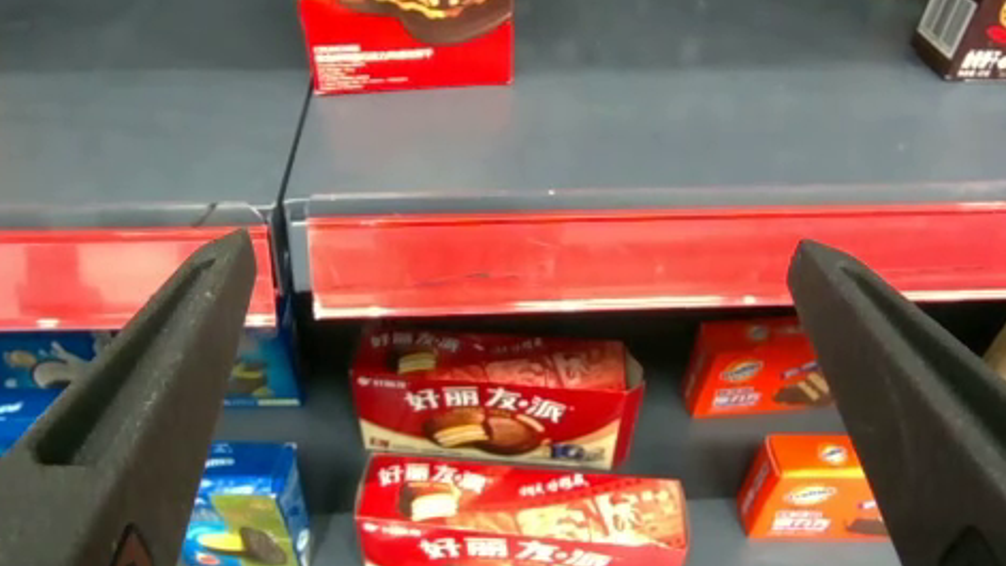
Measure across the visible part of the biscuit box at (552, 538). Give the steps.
True size ≈ 22.0 cm
Opposite edges: (358, 519), (687, 552)
Apparent size = sqrt((687 - 358)^2 + (552 - 519)^2) = 331 px
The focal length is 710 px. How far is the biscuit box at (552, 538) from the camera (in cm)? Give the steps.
Depth = focal length * true size / apparent size = 710 * 22.0 / 331 = 47.2 cm
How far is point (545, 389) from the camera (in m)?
0.556
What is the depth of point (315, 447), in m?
0.618
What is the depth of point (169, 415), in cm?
8.9
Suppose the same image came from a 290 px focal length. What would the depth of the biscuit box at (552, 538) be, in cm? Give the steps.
Depth = focal length * true size / apparent size = 290 * 22.0 / 331 = 19.3 cm
